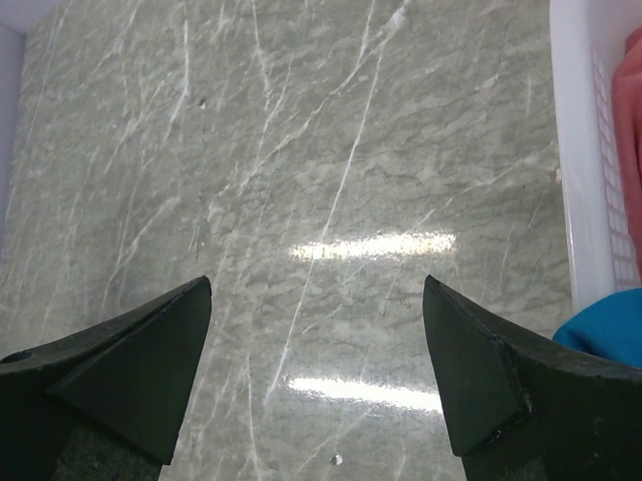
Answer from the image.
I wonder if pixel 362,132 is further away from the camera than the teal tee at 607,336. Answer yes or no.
Yes.
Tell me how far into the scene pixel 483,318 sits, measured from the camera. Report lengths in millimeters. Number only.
101
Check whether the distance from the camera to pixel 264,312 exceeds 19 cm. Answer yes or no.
Yes.
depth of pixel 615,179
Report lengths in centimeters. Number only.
17.4
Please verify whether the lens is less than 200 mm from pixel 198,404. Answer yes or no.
No.
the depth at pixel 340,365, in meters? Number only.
0.317
